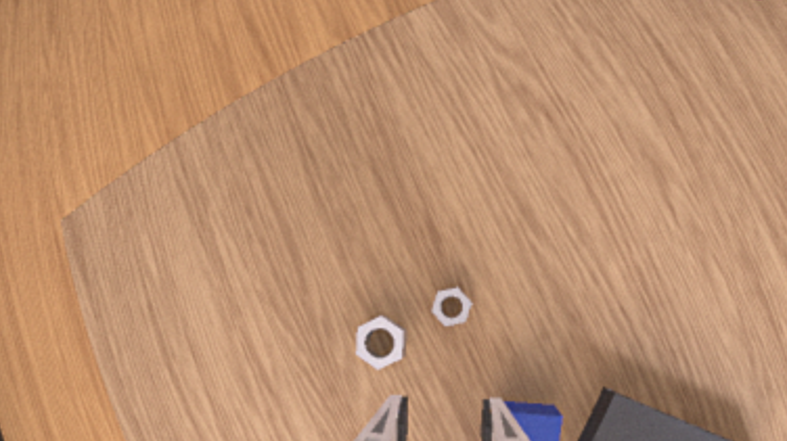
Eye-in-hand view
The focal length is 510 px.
How much more forward travel do the fingers need to be level with the nut near column 367, row 347, in inches? Reply in plain English.

In the pointing direction, the distance still to close between the jaws and the nut near column 367, row 347 is 5.3 in.

need to line up on pixel column 643, row 429, how much each way
(in inches) Reply in plain English.

To line the gripper up with pixel column 643, row 429, it should move 4.0 in to the right and 2.8 in down.

How long is a straight line from the fingertips to the cube near column 538, row 427, in inches? Reply in plain English.

The gap between the jaw tips and the cube near column 538, row 427 is about 4.9 in.

Given the wrist camera frame, should the end effector be moved up or down to point directly at pixel column 532, row 55? Reply in plain English.

From the wrist cam's viewpoint, getting the tool on pixel column 532, row 55 means going up.

What is the forward (approach-axis) distance from the jaw tips to the nut near column 438, row 306, in inches? Reply in plain English.

The along-axis distance from the fingertips to the nut near column 438, row 306 works out to 5.5 in.

You're trying to reach the nut near column 367, row 347. Move left or right? Reply in plain English.

Compared with the jaws, the nut near column 367, row 347 is off to the left.

How much more forward travel do the fingers need to be level with pixel column 643, row 429, in inches? Reply in plain English.

To be level with pixel column 643, row 429, the gripper must still advance 3.7 in.

Lateral offset direction of pixel column 532, row 55 relative to the TCP: left or right? Reply in plain English.

To reach pixel column 532, row 55, the hand has to go right.

